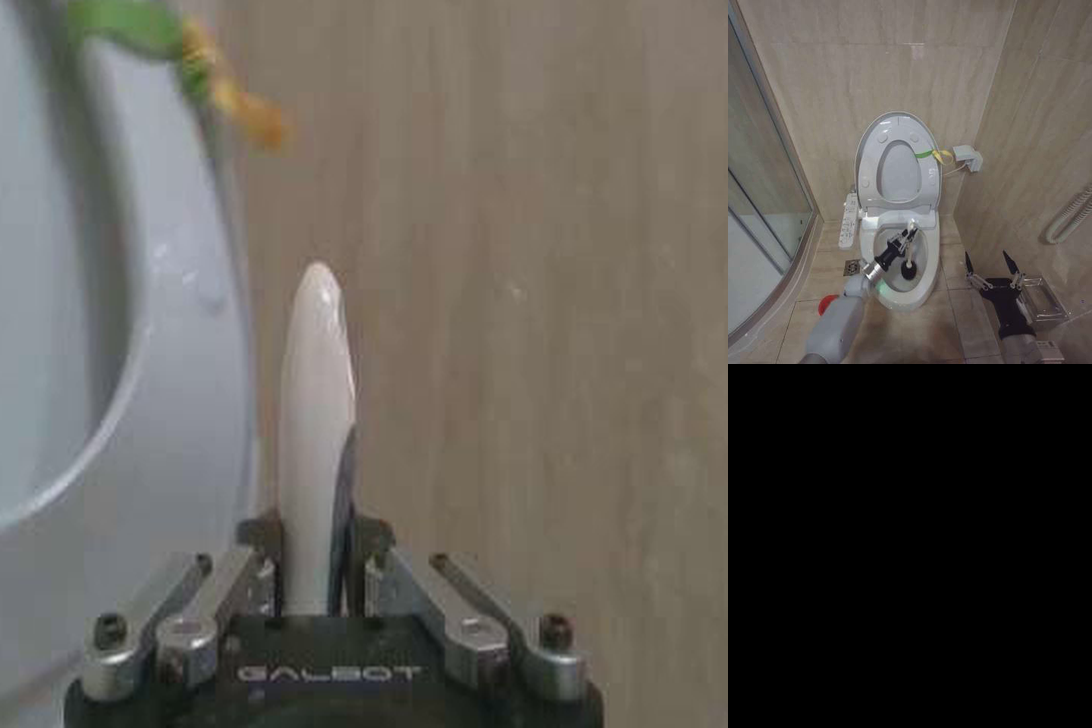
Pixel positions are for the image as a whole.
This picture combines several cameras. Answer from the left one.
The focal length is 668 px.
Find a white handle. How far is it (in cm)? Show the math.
Pixel: (316, 425)
Endpoints: (279, 439), (352, 441)
Apparent span = sqrt((352 - 279)**2 + (441 - 439)**2) = 73 px
Actual span ~ 2.2 cm
Distance = focal length * actual span / apparent span = 668 * 2.2 / 73 = 20.1 cm
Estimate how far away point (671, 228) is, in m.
0.594
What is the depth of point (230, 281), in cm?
44.5
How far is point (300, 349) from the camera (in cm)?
19.7
